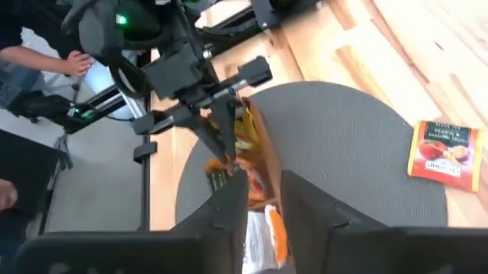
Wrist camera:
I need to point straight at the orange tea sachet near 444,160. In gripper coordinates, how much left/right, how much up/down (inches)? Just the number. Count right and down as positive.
[+8.7, +2.6]
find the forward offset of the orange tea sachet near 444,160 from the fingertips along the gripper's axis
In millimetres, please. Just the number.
158
